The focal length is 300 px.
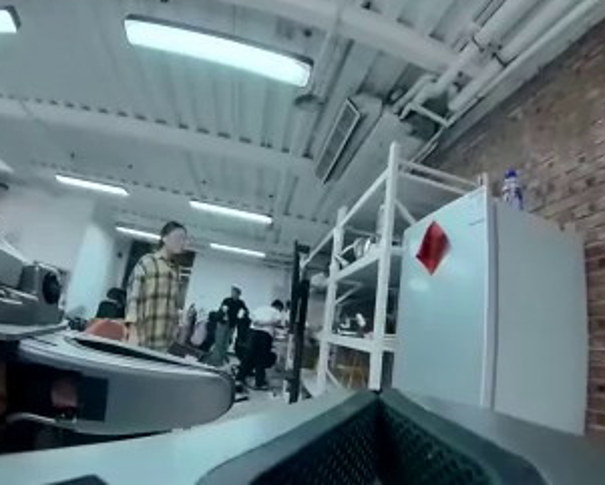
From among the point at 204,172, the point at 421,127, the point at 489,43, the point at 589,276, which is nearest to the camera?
the point at 589,276

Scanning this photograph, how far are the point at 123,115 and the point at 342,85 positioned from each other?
2454 millimetres

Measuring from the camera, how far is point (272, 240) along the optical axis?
472.3 centimetres

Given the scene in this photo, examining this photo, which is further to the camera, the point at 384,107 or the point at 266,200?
the point at 266,200

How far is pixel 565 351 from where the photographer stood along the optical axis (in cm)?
70.7

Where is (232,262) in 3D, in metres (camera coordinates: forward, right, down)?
(4.880, -1.107, 0.313)

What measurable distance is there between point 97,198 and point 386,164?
15.741ft

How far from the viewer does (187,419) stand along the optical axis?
0.133m

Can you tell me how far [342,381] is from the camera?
1854 mm

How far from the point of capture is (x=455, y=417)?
7.5 cm

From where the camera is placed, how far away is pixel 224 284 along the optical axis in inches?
187.95

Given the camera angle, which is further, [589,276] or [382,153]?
[382,153]

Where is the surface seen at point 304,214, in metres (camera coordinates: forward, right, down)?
(4.576, 0.023, -0.418)

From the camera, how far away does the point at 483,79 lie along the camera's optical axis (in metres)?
1.369

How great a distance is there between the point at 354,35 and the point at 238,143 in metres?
1.957

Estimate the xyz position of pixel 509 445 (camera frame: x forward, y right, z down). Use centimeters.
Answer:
(5.4, 4.6, 5.0)

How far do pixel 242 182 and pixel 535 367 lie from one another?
3.946 m

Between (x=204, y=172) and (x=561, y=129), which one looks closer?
(x=561, y=129)

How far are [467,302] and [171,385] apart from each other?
2.671 feet

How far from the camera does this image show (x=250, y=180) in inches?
159.82

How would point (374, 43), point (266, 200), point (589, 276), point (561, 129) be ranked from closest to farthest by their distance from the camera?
point (589, 276) < point (561, 129) < point (374, 43) < point (266, 200)

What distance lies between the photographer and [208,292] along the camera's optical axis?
4.709 meters

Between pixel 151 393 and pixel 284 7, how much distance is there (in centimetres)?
191.9
